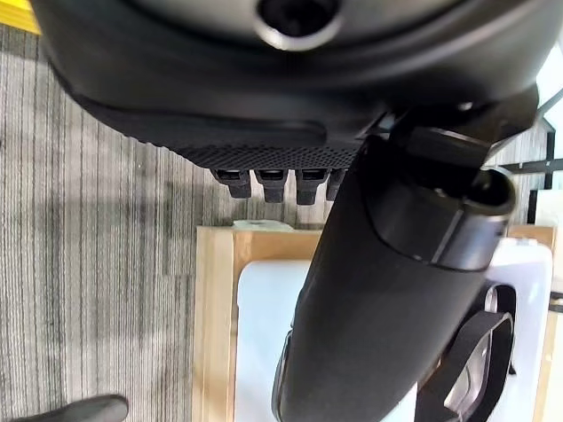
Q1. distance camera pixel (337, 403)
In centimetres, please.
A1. I'd say 7.0 centimetres.

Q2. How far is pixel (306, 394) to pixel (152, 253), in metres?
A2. About 0.542 metres, straight-line.

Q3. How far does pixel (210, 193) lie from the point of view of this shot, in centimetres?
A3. The camera is 59.8 centimetres from pixel (210, 193).

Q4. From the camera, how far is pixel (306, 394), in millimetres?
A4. Roughly 73 millimetres.

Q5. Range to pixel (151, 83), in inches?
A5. It's 2.0 inches away.

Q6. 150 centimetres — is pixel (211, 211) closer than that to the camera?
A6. Yes

